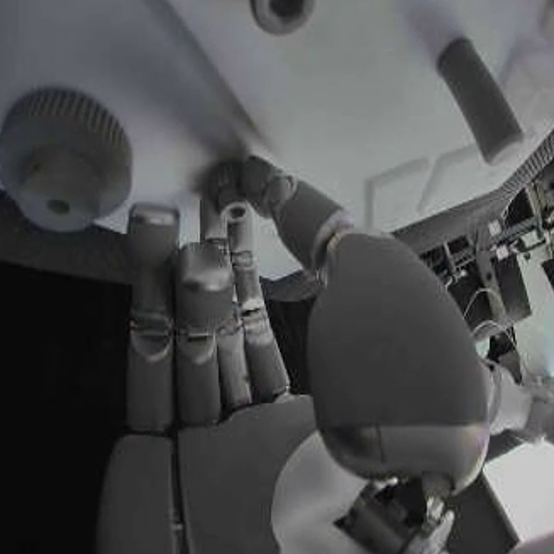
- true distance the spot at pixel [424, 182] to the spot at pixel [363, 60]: 5.7 inches
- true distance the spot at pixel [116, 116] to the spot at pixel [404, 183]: 7.3 inches
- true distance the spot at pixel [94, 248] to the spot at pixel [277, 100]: 6.3 inches
